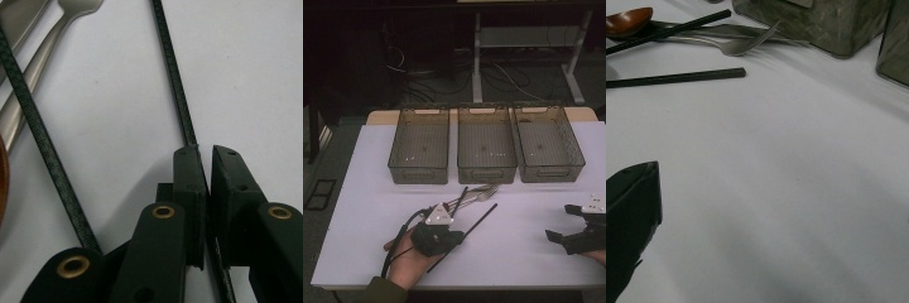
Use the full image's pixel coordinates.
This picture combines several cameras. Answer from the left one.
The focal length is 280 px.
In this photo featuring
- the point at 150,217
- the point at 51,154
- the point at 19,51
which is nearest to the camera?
the point at 150,217

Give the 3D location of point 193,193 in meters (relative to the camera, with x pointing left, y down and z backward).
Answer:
(-0.012, 0.012, -0.074)

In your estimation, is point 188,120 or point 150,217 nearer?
point 150,217

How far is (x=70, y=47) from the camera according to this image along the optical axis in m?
0.14

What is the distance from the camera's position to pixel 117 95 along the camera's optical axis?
0.13 metres

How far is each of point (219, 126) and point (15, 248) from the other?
9.5 cm

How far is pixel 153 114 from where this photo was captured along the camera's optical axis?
128mm

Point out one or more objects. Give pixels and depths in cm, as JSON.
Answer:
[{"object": "metal fork", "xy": [39, 70], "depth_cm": 13.4}, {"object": "black chopstick", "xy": [176, 88], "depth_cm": 13.5}]

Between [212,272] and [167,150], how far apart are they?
5.4 centimetres

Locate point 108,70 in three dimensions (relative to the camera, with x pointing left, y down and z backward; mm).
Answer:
(21, -40, -139)

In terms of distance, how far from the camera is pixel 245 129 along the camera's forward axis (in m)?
0.13

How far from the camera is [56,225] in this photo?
10.3 cm

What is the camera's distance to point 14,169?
4.42 inches

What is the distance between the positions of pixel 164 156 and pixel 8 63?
8.1 centimetres

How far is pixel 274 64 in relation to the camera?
0.15 metres

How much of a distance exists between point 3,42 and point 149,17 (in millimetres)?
77

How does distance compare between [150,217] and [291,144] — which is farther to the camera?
[291,144]

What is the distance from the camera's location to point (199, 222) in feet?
0.25
